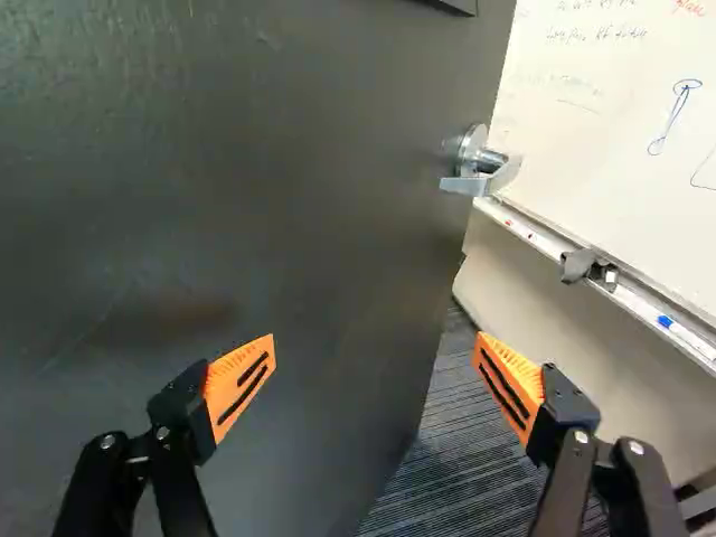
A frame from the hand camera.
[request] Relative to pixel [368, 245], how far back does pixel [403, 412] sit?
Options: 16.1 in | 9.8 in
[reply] 16.1 in
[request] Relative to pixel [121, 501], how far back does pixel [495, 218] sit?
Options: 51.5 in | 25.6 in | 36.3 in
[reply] 36.3 in
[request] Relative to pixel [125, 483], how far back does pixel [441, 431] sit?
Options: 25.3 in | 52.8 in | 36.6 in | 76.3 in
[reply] 36.6 in
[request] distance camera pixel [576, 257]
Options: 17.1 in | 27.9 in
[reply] 27.9 in
